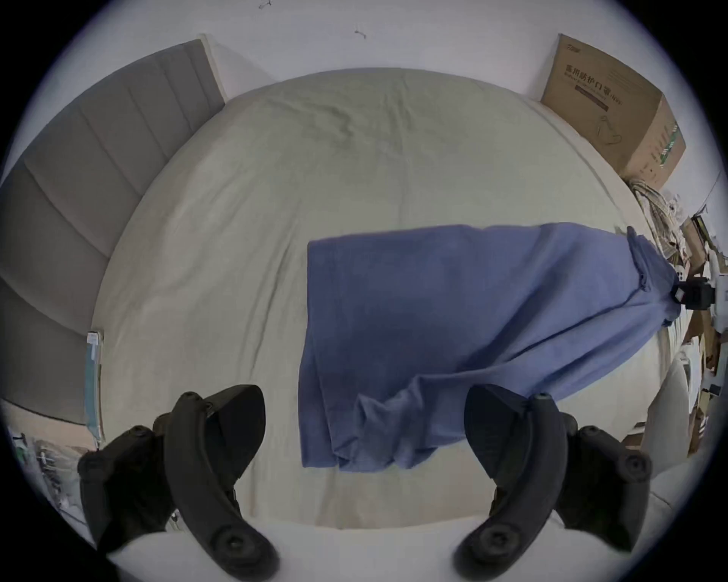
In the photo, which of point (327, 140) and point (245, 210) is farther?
point (327, 140)

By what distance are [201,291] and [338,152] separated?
223 mm

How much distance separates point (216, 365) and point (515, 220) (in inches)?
12.10

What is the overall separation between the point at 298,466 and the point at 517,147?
1.646ft

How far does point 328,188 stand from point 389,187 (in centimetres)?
6.2

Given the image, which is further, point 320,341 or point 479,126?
point 479,126

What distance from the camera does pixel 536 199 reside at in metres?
0.200

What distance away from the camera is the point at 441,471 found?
0.104m

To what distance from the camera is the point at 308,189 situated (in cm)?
20.5

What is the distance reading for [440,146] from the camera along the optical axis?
0.784 feet

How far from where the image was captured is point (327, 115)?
294mm

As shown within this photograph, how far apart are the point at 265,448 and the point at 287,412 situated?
3.4cm

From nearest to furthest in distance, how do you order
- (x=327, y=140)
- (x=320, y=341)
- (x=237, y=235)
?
(x=320, y=341) < (x=237, y=235) < (x=327, y=140)

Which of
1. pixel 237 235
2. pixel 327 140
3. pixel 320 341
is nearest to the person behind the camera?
pixel 320 341

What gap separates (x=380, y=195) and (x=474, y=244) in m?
0.100

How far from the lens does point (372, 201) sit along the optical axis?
0.635 ft

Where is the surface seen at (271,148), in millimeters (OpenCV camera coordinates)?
(-136, -212, 253)

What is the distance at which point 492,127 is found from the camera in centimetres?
28.3

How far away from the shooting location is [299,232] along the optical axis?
0.181 metres

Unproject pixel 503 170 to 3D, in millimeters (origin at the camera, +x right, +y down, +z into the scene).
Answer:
(188, -165, 221)

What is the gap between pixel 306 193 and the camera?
0.202 m

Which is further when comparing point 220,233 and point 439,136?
point 439,136

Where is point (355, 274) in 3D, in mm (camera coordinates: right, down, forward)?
(-7, -13, 154)
